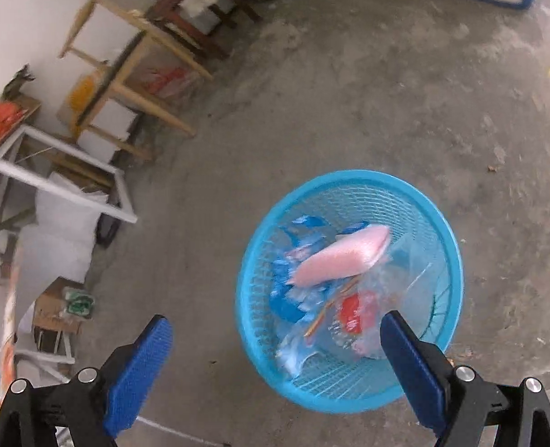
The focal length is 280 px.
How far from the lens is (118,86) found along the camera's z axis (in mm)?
744

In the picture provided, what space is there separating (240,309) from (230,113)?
76.4 centimetres

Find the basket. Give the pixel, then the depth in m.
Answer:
(273, 378), 0.261 m

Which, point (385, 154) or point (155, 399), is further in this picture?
point (155, 399)

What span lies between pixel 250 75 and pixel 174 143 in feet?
1.415

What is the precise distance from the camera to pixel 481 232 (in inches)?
13.74

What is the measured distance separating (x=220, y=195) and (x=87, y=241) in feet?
3.672

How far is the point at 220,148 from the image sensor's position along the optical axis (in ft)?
2.801

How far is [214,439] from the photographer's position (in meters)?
0.514

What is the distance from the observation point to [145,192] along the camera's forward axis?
3.715 feet

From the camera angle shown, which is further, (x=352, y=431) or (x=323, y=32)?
(x=323, y=32)

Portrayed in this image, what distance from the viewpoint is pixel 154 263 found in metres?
0.889

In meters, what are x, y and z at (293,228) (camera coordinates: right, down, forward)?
(0.021, 0.006, 0.330)

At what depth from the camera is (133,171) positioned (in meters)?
1.326

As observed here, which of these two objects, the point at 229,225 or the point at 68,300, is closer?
the point at 229,225

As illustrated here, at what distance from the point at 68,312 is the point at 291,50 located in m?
1.586

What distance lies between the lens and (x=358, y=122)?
1.849ft

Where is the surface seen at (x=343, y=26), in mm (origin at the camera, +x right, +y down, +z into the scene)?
(217, -639, 717)
